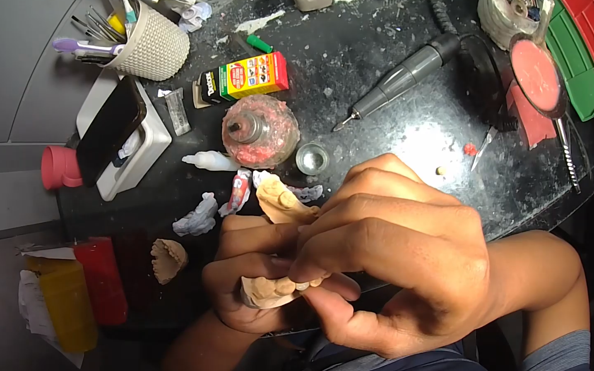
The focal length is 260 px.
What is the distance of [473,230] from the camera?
9.0 cm

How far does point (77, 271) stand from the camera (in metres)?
0.258

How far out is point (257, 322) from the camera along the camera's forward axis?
16.1 centimetres

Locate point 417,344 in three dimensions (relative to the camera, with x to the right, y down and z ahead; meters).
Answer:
(0.066, 0.081, 0.104)

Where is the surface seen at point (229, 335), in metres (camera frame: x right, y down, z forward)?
(-0.068, 0.160, 0.229)

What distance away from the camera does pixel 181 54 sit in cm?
29.2

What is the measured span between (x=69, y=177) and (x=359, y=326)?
0.474 meters

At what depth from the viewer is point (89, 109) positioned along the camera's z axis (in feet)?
0.994

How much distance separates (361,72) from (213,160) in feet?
0.613

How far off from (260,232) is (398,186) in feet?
0.267

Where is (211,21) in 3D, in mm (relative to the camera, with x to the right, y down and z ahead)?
(-114, -239, 297)

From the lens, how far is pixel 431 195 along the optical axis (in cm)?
11.6

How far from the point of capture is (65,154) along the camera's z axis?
309 mm

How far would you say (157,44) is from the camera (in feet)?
0.800

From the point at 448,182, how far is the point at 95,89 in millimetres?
508

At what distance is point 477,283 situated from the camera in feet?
0.251

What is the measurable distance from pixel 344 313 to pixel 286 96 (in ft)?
0.769
